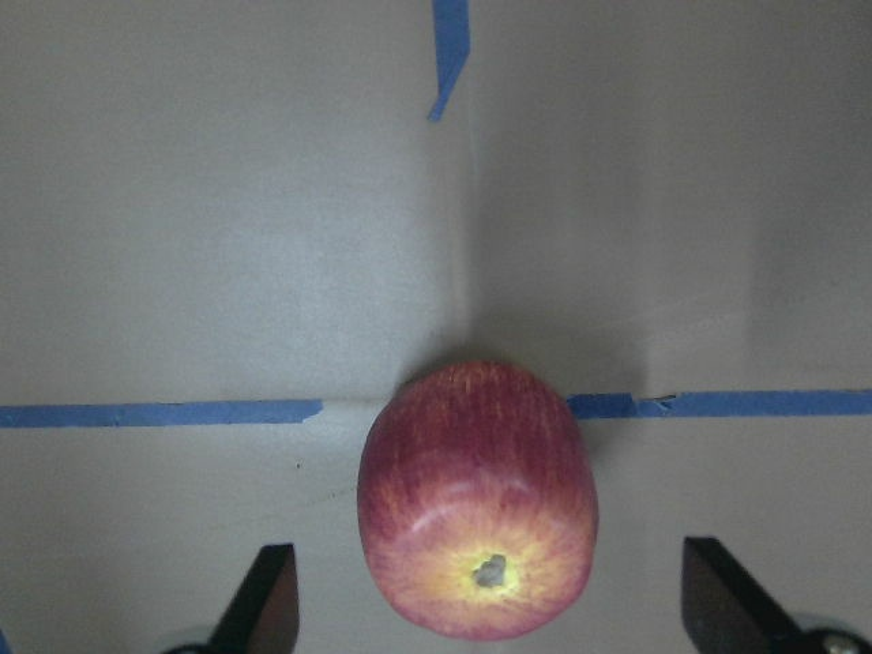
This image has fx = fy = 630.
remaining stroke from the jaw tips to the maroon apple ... 1.2 centimetres
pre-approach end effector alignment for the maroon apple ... 0.1 centimetres left and 1.1 centimetres up
